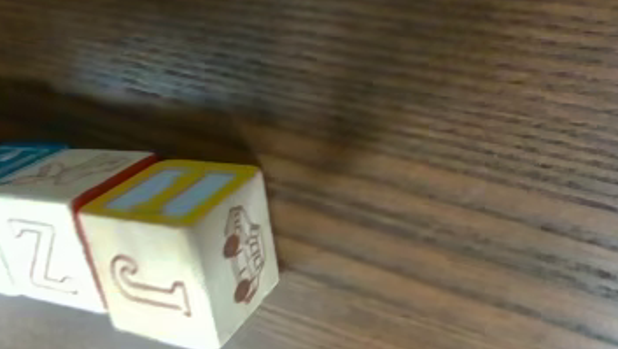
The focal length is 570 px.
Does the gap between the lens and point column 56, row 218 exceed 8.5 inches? Nope
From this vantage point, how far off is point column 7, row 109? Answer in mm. 165 millimetres
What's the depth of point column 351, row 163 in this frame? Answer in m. 0.121 metres
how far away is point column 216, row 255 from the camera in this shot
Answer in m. 0.116 metres
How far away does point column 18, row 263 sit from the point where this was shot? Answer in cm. 13.6 centimetres
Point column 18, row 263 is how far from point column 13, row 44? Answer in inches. 2.4 inches
